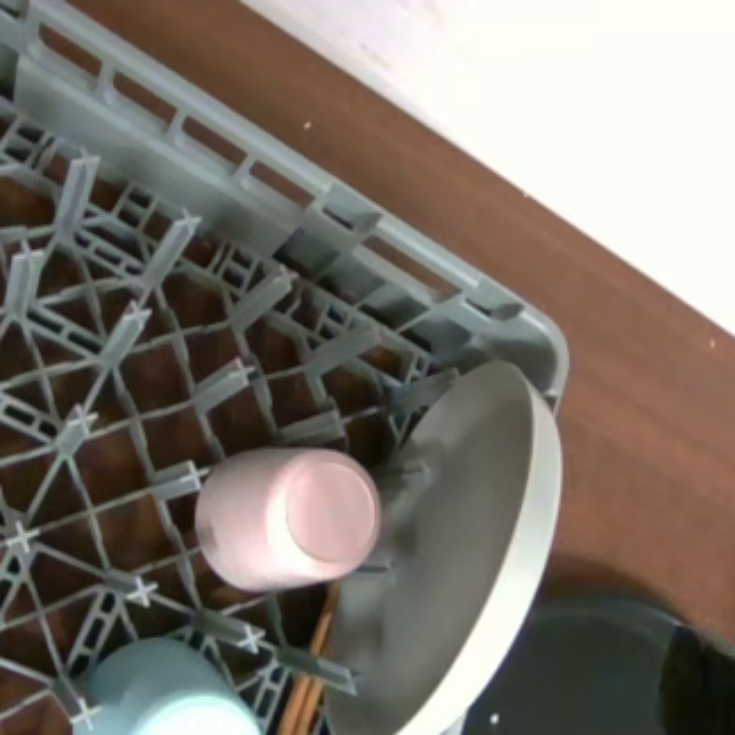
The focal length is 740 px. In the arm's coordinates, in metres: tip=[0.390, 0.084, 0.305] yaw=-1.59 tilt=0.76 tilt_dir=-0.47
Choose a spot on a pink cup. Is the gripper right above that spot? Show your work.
Pink cup: at (286, 520)
Going straight down, the gripper lands at: (68, 593)
Offset right in the image ≈ 0.079 m
Offset up in the image ≈ 0.035 m
Image right, in the arm's axes = (cos(yaw), sin(yaw)) = (cos(-1.59), sin(-1.59)) = (-0.019, -1.000)
Image up, in the arm's axes = (-sin(yaw), cos(yaw)) = (1.000, -0.019)
Move = offset right * image right + offset up * image up = 0.079 * (-0.019, -1.000) + 0.035 * (1.000, -0.019) = (0.033, -0.080) m
Goal = tip + move = (0.390, 0.084) + (0.033, -0.080) = (0.423, 0.004) m
Length of the move = sqrt(0.033^2 + (-0.080)^2) = 0.087 m
Lined up (within 0.02 m)? 0.087 >= 0.02, so no
